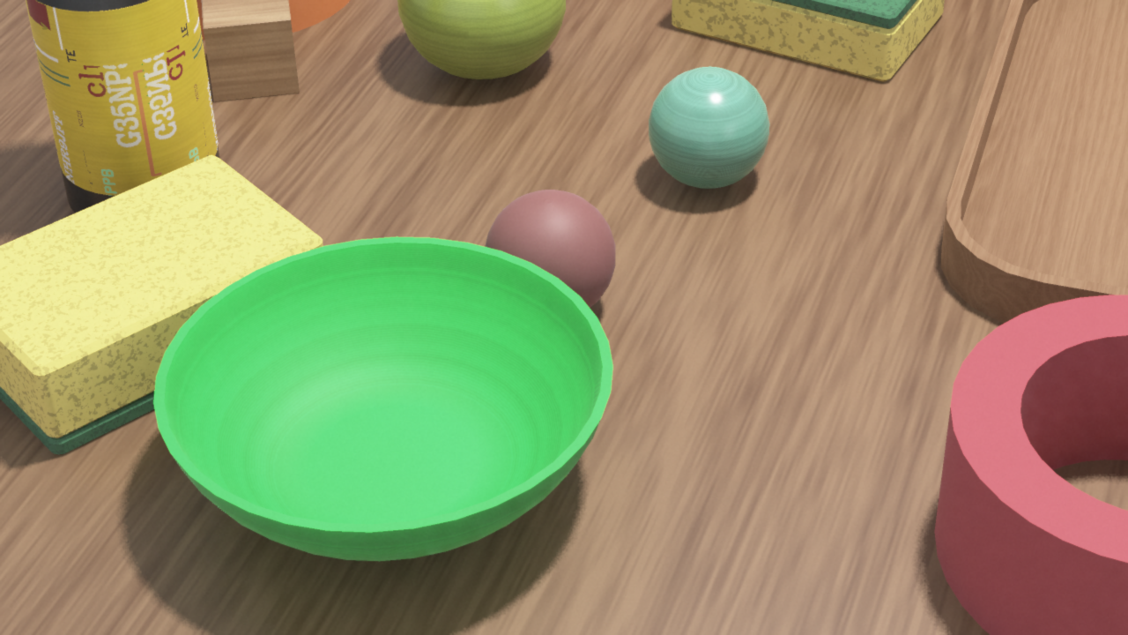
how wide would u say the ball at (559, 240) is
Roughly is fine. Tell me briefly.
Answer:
About 4 cm across.
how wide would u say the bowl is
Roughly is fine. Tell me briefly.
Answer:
About 13 cm across.
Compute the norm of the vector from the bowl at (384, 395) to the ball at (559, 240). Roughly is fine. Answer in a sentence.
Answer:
They're about 7 cm apart.
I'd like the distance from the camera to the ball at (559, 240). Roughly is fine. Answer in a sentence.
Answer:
It's 64 cm away.
